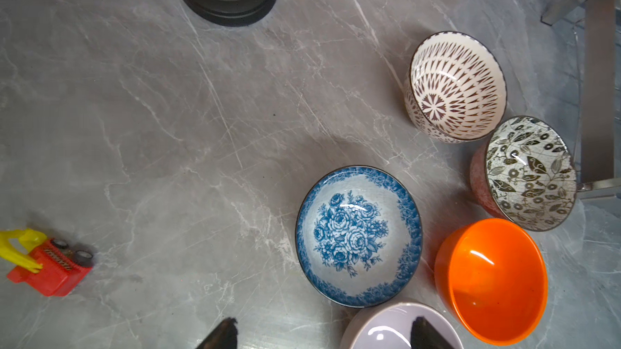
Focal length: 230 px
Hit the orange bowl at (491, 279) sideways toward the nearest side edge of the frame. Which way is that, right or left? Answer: Right
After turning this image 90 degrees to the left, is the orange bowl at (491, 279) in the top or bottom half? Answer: Top
